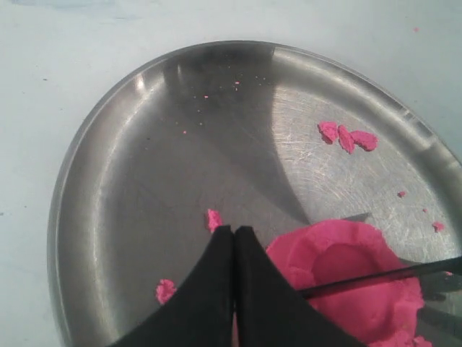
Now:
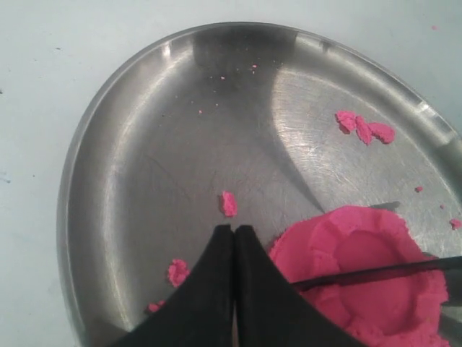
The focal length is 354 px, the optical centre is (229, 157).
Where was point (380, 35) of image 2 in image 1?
[363, 41]
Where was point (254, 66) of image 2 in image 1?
[237, 83]
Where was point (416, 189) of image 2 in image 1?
[399, 194]
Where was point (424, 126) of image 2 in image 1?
[406, 131]
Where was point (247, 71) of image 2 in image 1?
[231, 88]
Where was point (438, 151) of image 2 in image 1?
[420, 155]
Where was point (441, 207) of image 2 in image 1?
[424, 210]
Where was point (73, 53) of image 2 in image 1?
[61, 81]
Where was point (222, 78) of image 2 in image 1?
[206, 97]
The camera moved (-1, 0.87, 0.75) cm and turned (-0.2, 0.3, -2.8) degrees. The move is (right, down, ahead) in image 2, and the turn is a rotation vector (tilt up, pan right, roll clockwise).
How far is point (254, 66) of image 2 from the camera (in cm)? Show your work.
Same point in image 1: (237, 83)
Lens distortion: small
Corrected for the turn = (237, 83) rotated by (0.2, -0.3, 2.8) degrees = (239, 82)
Shift in y = 82 − 66 = 16 px
Pixels from centre = 82 − 157 = -75 px
Depth = (focal length × move down − pixels from centre × move ahead) ÷ shift = (354 × 0.87 − (-75) × 0.75) ÷ 16 = (307.98 − (-56.25)) ÷ 16 = 364.23 ÷ 16 = 22.8 cm
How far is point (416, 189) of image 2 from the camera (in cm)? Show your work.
Same point in image 1: (399, 194)
Lens distortion: small
Corrected for the turn = (399, 194) rotated by (0.2, -0.3, 2.8) degrees = (395, 201)
Shift in x = 395 − 416 = -21 px
Pixels from centre = 395 − 229 = 166 px
Depth = (focal length × move right − pixels from centre × move ahead) ÷ shift = (354 × (-1) − 166 × 0.75) ÷ (-21) = (-354 − 124.5) ÷ (-21) = -478.5 ÷ (-21) = 22.8 cm
